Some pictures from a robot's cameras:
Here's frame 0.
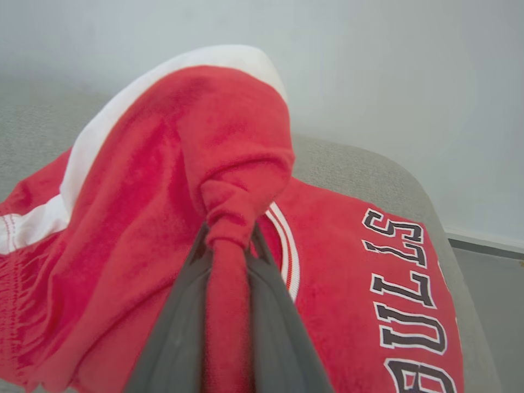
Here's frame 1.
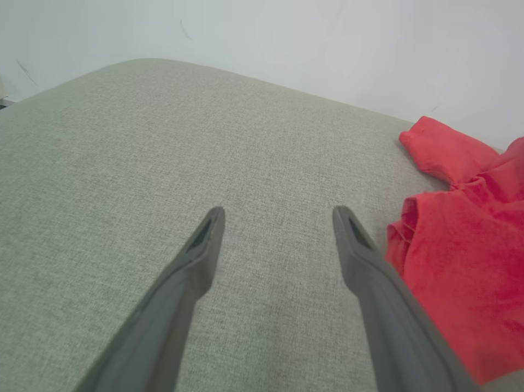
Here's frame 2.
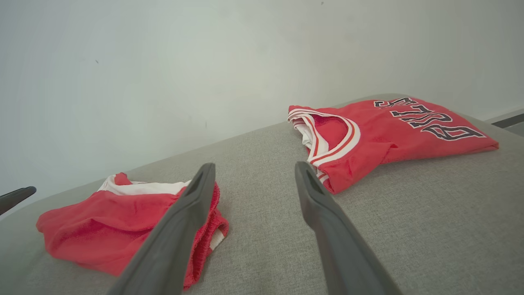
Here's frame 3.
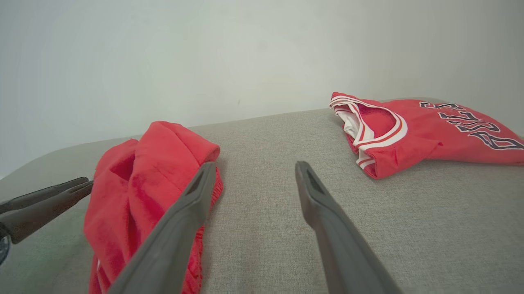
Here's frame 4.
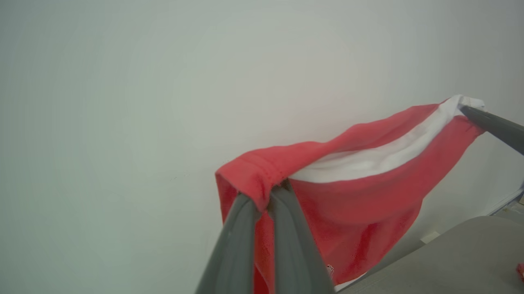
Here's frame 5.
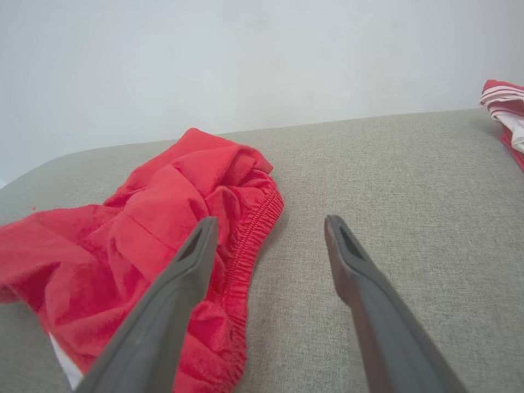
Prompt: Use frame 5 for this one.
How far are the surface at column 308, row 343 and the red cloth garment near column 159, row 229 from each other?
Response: 0.106 meters.

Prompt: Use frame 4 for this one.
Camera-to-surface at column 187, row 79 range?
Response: 0.291 meters.

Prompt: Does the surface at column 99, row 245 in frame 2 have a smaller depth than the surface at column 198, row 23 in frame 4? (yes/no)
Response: Yes.

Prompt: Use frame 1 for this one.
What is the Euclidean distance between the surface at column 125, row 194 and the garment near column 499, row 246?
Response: 0.286 meters.

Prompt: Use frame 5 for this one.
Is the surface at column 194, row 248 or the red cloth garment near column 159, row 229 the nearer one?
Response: The surface at column 194, row 248.

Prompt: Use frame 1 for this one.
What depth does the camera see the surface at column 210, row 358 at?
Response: 0.139 meters.

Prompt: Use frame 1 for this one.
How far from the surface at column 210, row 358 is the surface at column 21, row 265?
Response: 0.125 meters.

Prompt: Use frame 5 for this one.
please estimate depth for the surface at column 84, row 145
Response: 0.757 meters.

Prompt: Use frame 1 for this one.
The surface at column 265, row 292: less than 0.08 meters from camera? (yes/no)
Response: No.

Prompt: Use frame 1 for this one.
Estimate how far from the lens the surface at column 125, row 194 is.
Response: 0.202 meters.

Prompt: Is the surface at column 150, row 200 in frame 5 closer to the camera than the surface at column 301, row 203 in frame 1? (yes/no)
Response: Yes.

